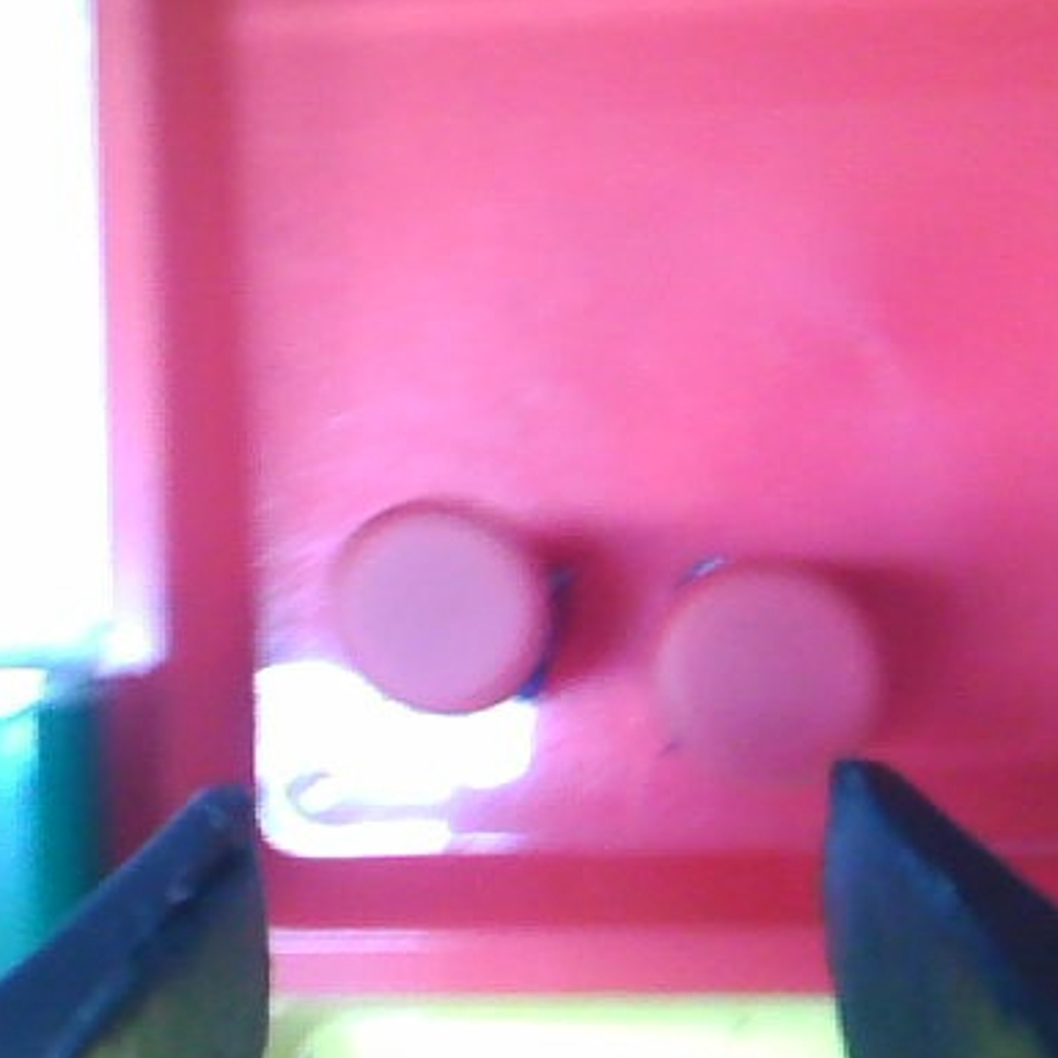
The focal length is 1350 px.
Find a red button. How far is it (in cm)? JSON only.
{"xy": [438, 589], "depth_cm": 22.3}
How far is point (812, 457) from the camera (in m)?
0.298
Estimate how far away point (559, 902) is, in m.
0.274
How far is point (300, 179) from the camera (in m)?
0.314
